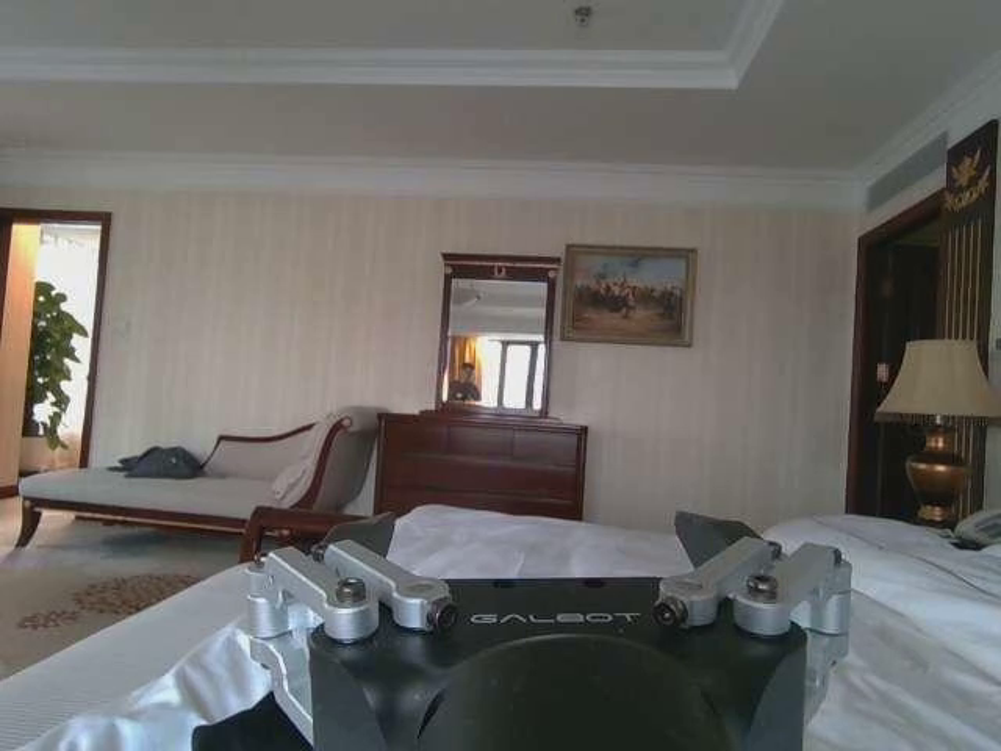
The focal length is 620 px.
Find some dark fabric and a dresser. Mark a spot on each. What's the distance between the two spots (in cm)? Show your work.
Dark fabric: at (172, 462), depth ≈ 352.7 cm
Dresser: at (512, 465), depth ≈ 322.8 cm
Offset in the image plane ≈ 194.7 cm
Depth offset = 352.7 - 322.8 = 29.9 cm
Distance = √(offset in the image plane² + depth offset²) = √(194.7² + 29.9²) = 197.0 cm
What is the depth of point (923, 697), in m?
0.782
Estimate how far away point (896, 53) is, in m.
2.421
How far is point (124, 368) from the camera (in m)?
3.869
